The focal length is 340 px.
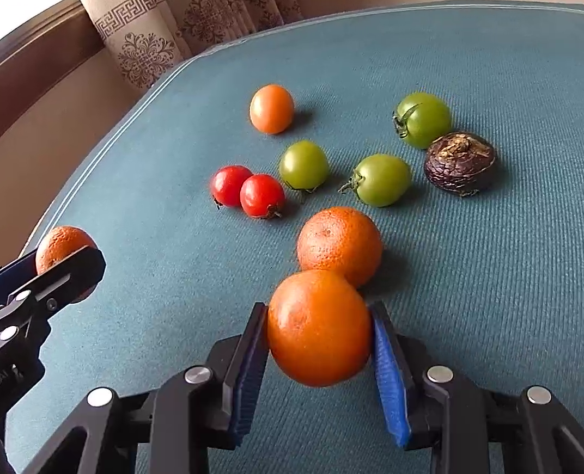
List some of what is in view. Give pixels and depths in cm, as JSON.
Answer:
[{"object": "loose orange", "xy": [339, 244], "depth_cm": 13.9}]

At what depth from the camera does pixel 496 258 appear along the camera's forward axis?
135 mm

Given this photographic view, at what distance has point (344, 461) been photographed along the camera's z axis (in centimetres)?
11.1

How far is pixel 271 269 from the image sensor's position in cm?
18.1

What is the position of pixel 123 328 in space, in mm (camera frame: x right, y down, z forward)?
(-111, 60, 196)

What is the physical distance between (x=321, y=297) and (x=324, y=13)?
150.0cm

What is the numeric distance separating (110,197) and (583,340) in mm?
385

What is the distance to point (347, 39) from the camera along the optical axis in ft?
1.15

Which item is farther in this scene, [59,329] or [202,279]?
[59,329]

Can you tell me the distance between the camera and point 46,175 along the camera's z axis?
0.51 meters

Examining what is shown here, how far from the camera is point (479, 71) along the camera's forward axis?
0.23 m

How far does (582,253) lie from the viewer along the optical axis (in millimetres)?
114

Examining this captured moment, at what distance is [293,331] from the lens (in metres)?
0.10

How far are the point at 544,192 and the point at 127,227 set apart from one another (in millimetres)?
301

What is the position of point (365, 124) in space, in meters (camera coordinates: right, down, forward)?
(0.053, -0.082, 0.230)

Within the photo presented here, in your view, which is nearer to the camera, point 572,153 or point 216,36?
point 572,153

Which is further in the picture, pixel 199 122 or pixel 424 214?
pixel 199 122

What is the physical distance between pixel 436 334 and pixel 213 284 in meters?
0.12
